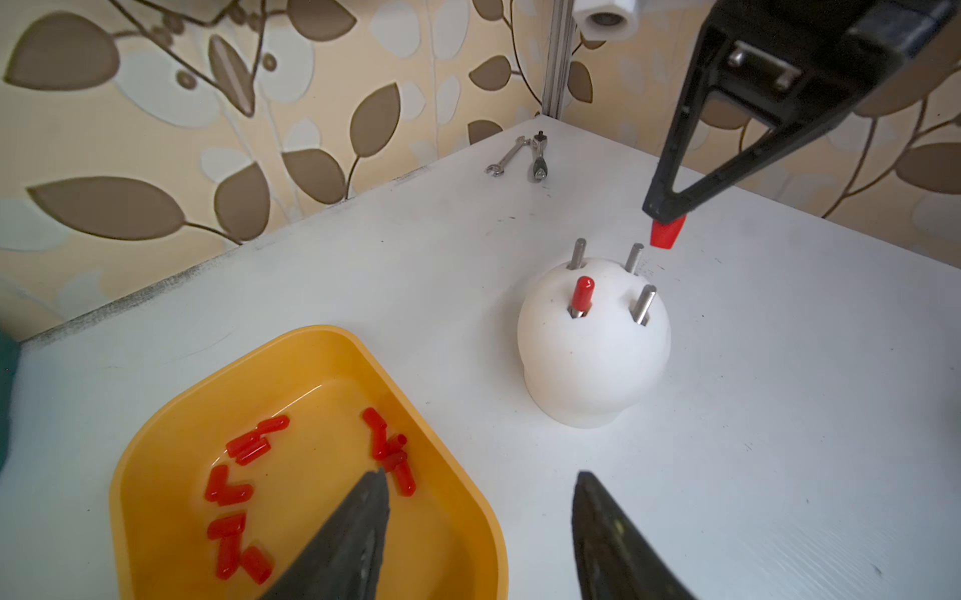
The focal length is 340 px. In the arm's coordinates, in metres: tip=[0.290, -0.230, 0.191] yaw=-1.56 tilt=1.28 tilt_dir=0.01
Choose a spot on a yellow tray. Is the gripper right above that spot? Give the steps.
Yellow tray: at (315, 378)
Going straight down, the gripper lands at: (480, 580)
Gap right in the image ~ -0.151 m
Gap up in the image ~ 0.142 m
Image right, in the arm's axes = (cos(yaw), sin(yaw)) = (cos(-1.56), sin(-1.56)) = (0.011, -1.000)
Image up, in the arm's axes = (-sin(yaw), cos(yaw)) = (1.000, 0.011)
Move = gap right * image right + gap up * image up = -0.151 * (0.011, -1.000) + 0.142 * (1.000, 0.011) = (0.140, 0.153) m
Target = tip + move = (0.290, -0.230) + (0.140, 0.153) = (0.430, -0.077) m
Length of the move = sqrt(0.140**2 + 0.153**2) = 0.207 m
Lined up (within 0.02 m)? 0.207 >= 0.02, so no
